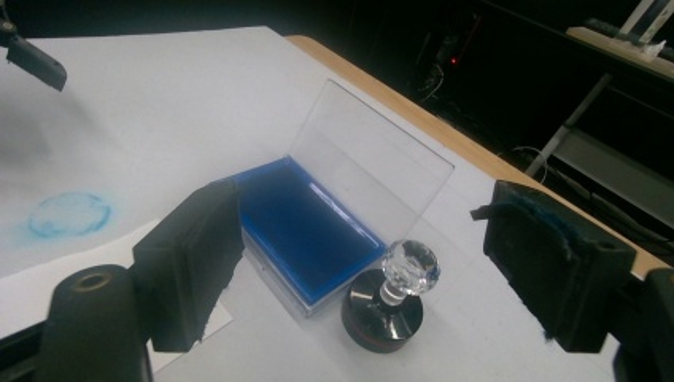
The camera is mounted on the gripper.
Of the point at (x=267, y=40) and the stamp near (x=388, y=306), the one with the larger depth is the point at (x=267, y=40).
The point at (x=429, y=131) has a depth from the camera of 0.513 m.
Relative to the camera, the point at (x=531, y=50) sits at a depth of 1.554 m.
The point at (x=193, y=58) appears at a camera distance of 0.469 m.
